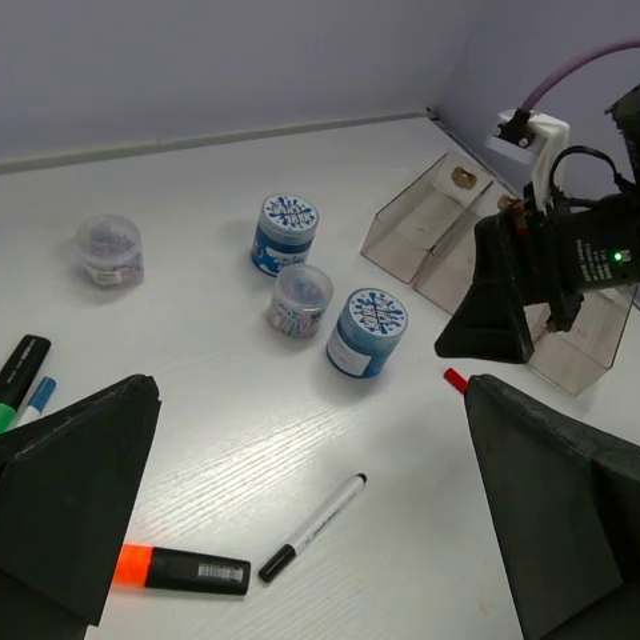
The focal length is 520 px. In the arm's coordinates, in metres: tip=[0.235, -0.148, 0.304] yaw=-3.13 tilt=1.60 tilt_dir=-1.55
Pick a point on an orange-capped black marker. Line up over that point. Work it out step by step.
Orange-capped black marker: at (154, 567)
Going straight down, the gripper lands at: (214, 616)
Gap right in the image ~ -0.047 m
Gap up in the image ~ 0.026 m
Image right, in the arm's axes = (cos(yaw), sin(yaw)) = (cos(-3.13), sin(-3.13)) = (-1.000, -0.012)
Image up, in the arm's axes = (-sin(yaw), cos(yaw)) = (0.012, -1.000)
Move = gap right * image right + gap up * image up = -0.047 * (-1.000, -0.012) + 0.026 * (0.012, -1.000) = (0.047, -0.025) m
New position = tip + move = (0.235, -0.148) + (0.047, -0.025) = (0.282, -0.173) m
Length of the move = sqrt(0.047**2 + (-0.025)**2) = 0.053 m
Lined up to begin with (within 0.02 m)? 0.053 >= 0.02, so no
